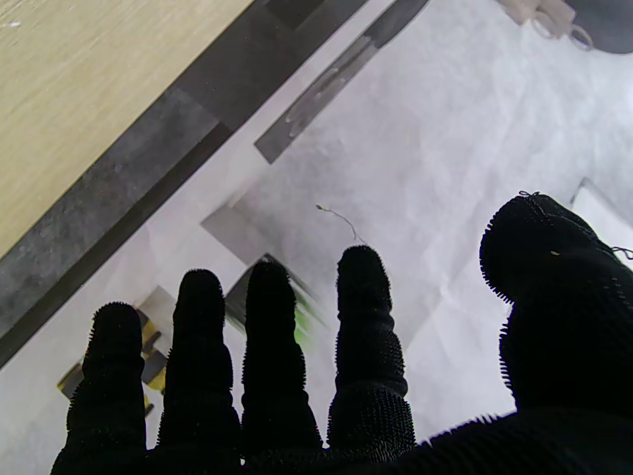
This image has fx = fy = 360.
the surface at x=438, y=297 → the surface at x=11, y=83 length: 468 millimetres
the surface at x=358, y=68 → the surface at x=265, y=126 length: 157 millimetres
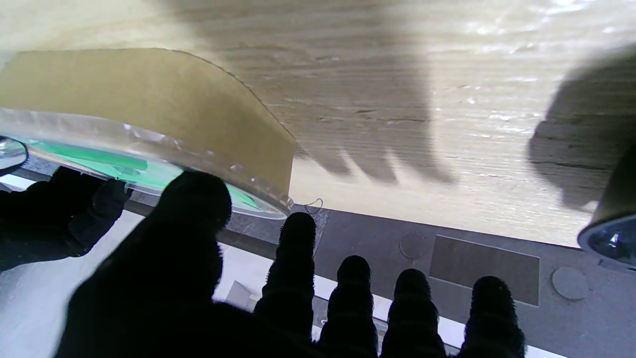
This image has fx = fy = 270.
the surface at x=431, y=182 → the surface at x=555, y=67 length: 112 millimetres
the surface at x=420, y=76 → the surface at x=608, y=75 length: 47 millimetres
